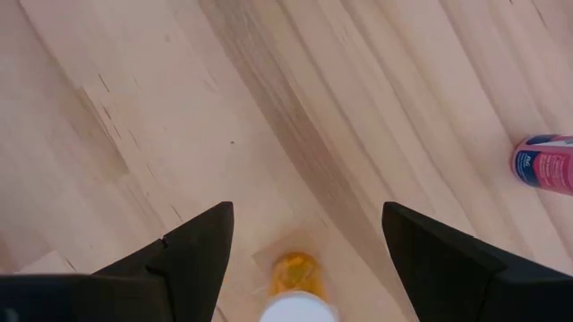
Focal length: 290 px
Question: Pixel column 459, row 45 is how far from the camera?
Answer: Approx. 20.5 cm.

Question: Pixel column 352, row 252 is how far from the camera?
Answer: Approx. 22.5 cm.

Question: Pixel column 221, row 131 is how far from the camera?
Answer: Approx. 21.9 cm.

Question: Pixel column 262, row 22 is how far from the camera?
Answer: Approx. 20.9 cm.

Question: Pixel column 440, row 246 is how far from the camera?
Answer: Approx. 7.4 cm.

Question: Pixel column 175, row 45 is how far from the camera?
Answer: Approx. 21.4 cm.

